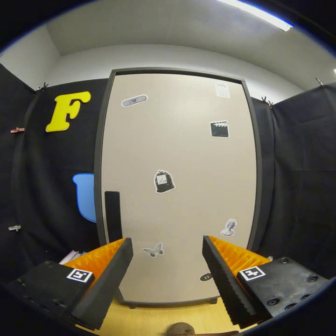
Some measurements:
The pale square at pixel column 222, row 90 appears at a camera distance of 33.0 cm.
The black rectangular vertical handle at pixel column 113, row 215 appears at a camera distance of 29.2 cm.
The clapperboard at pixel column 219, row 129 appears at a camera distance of 31.8 cm.
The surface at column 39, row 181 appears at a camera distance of 62.8 cm.
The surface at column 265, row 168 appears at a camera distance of 86.4 cm.
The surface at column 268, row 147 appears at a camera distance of 87.1 cm.
